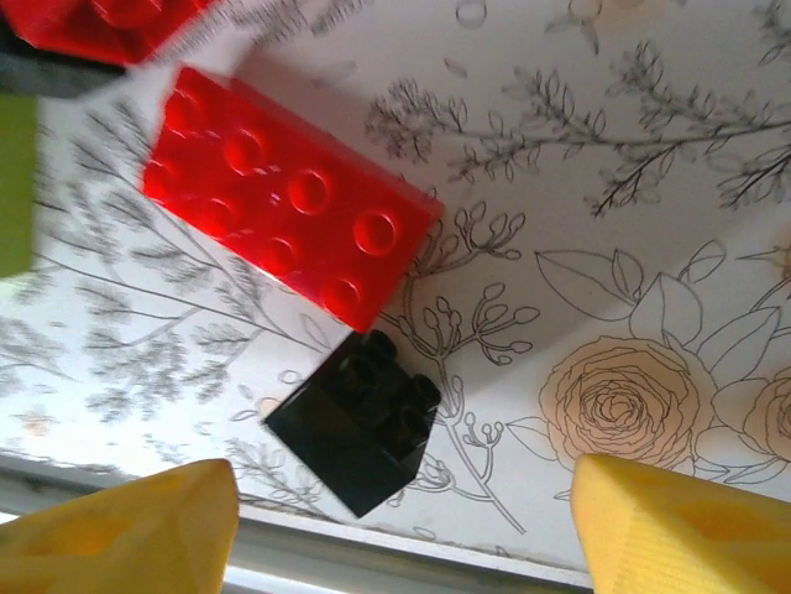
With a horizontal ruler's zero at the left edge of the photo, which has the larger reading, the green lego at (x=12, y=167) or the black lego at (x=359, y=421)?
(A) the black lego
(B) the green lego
(A)
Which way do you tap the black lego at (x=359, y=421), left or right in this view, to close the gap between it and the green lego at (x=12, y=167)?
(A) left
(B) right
(A)
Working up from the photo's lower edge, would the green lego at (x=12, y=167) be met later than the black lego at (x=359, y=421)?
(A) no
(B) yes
(B)
